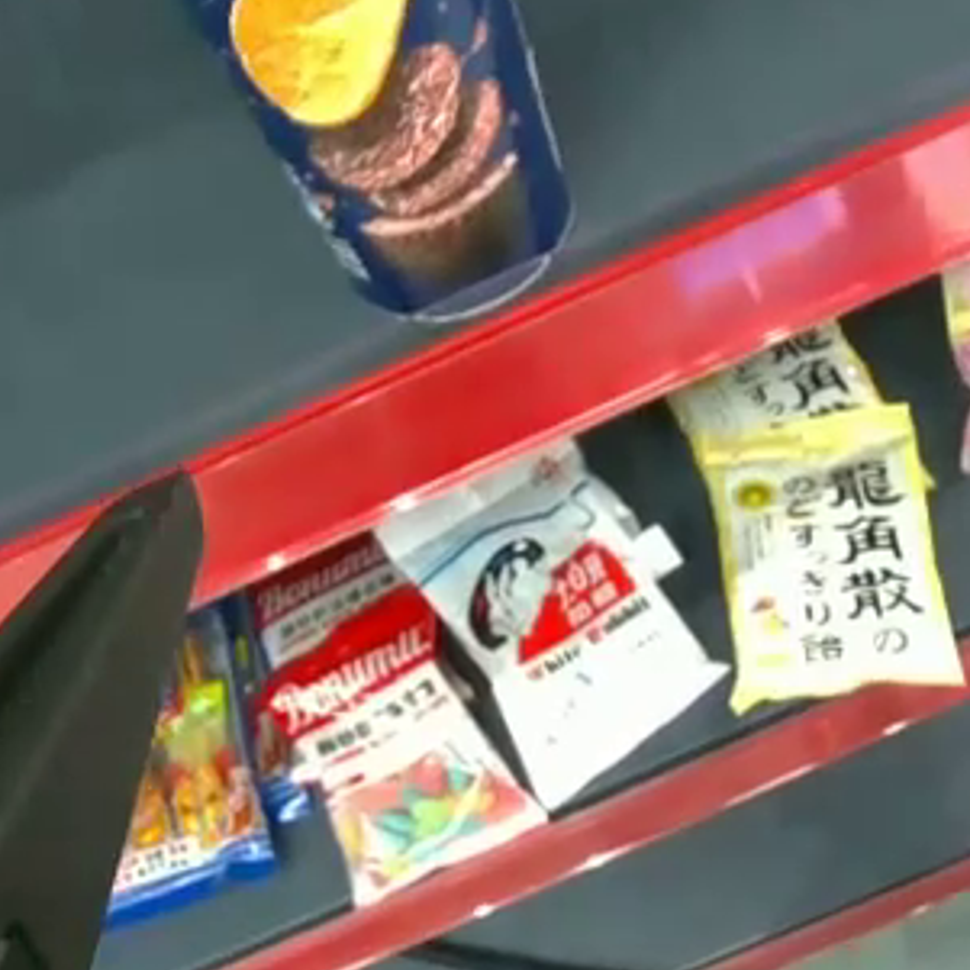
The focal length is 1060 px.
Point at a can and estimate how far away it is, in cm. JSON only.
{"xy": [378, 56], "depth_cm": 21.1}
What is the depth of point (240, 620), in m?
0.735
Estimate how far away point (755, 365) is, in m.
0.716
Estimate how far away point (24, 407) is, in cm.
31.1
